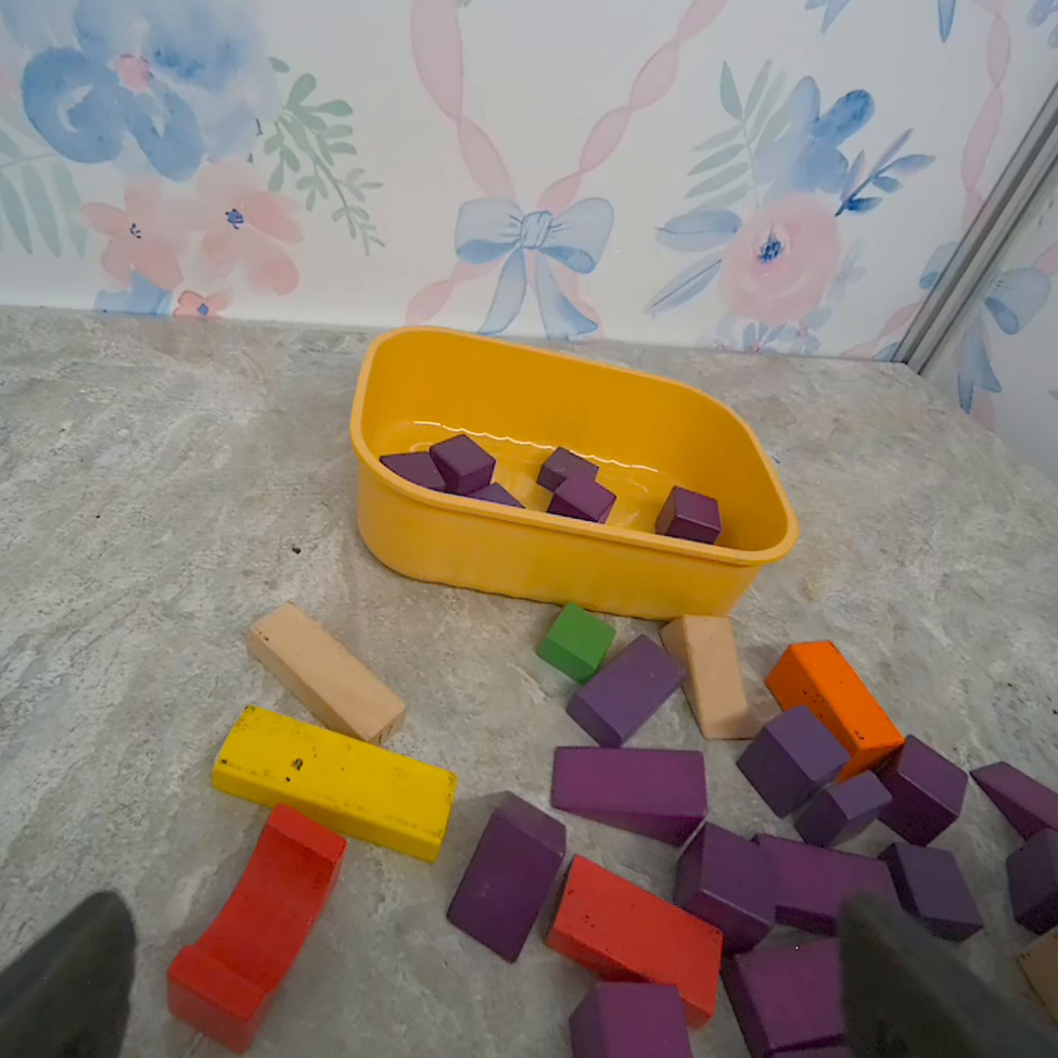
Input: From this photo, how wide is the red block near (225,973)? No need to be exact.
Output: approx. 28 millimetres
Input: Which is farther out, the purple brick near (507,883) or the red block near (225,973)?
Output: the purple brick
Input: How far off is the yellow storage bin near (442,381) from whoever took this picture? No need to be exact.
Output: approx. 468 millimetres
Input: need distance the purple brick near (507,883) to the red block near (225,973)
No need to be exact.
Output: approx. 98 millimetres
